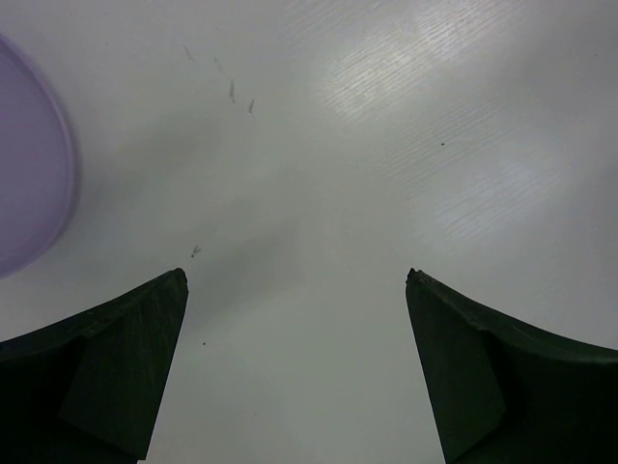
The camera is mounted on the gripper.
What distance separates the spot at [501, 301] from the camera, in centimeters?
35.0 cm
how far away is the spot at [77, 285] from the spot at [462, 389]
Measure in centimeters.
32.0 cm
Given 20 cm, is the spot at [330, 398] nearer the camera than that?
no
